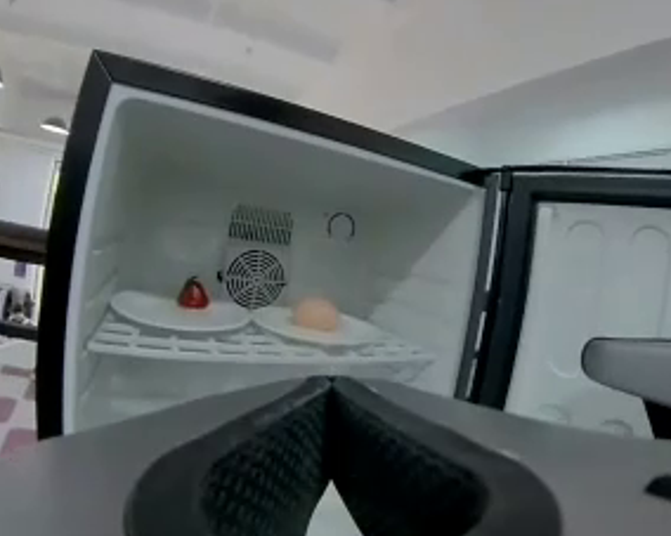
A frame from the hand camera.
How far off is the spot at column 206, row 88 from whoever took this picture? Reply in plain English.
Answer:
About 0.23 m from the camera.
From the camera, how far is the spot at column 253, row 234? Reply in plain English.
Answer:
Close to 0.48 m.
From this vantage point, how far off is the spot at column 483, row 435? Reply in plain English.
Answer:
About 0.08 m.
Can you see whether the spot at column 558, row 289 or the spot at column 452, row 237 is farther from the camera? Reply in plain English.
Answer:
The spot at column 452, row 237 is the farther one.
